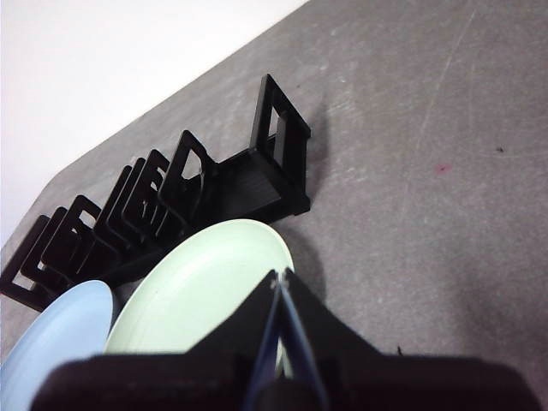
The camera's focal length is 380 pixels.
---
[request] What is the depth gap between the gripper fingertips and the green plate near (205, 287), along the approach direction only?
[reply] about 173mm
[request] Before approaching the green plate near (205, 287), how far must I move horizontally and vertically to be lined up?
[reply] 65mm to the left and 118mm down
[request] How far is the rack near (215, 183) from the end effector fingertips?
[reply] about 322mm
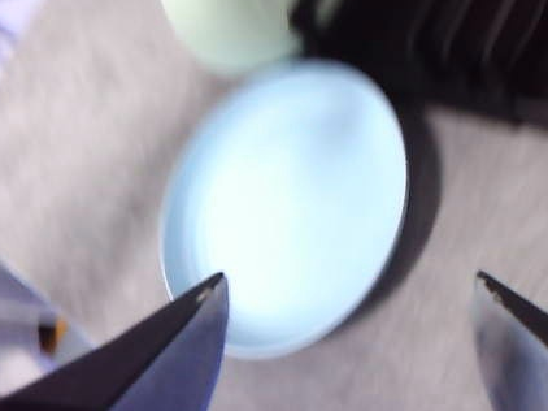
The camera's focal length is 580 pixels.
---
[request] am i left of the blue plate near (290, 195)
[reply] no
